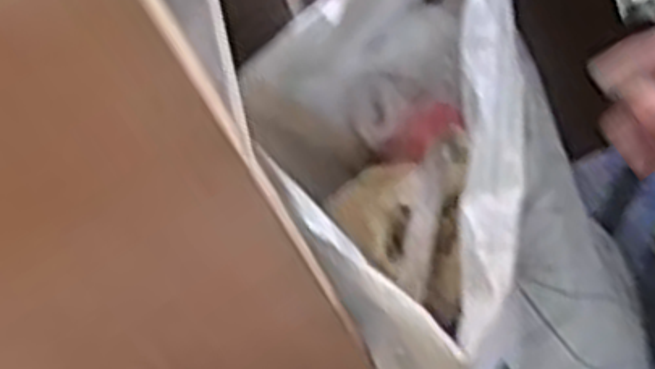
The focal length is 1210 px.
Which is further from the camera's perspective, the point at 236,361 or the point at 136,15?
the point at 236,361

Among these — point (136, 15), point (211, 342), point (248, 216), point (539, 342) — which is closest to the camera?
point (136, 15)

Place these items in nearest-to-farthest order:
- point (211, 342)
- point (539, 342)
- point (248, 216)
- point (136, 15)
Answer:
point (136, 15) < point (248, 216) < point (211, 342) < point (539, 342)

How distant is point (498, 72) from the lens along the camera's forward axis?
0.93m

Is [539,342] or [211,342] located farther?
[539,342]

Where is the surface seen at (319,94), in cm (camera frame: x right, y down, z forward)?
(-0.7, -8.8, 119.0)

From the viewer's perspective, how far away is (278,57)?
1.00m

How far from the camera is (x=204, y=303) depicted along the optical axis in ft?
2.80

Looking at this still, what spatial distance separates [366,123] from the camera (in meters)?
1.17

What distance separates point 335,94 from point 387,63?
0.217ft

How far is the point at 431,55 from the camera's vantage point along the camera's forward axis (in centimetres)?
112.1

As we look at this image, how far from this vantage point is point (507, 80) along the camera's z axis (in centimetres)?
93.1

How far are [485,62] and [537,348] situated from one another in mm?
344

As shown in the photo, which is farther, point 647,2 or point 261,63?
point 261,63

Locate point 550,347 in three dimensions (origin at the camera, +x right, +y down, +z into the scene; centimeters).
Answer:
(21.7, 15.9, 116.0)

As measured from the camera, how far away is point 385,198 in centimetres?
107.5

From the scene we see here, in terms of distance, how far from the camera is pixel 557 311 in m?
1.15

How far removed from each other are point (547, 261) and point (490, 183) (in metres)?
0.23

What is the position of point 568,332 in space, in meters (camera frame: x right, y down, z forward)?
(0.237, 0.146, 1.171)

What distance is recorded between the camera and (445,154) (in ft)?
3.61

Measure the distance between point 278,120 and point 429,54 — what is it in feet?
0.59

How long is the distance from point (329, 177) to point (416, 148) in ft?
0.35

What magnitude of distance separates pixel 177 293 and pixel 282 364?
7.53 inches
